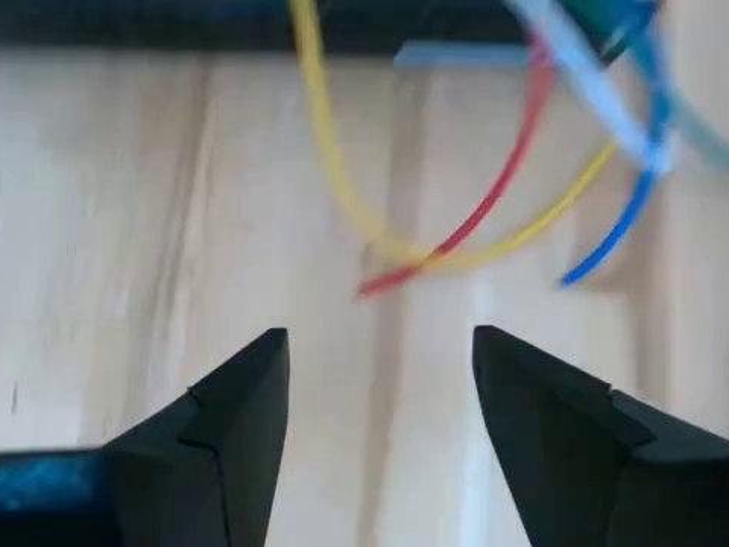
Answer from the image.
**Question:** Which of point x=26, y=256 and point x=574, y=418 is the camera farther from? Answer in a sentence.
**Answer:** That's point x=26, y=256.

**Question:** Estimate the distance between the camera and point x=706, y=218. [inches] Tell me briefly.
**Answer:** Close to 8.9 inches.

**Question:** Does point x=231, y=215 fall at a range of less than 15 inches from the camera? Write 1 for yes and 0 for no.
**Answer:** 1

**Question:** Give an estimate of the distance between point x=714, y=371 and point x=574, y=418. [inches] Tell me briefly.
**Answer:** Best guess: 7.5 inches.

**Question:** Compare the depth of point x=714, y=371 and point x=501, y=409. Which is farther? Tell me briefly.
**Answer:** Farther: point x=714, y=371

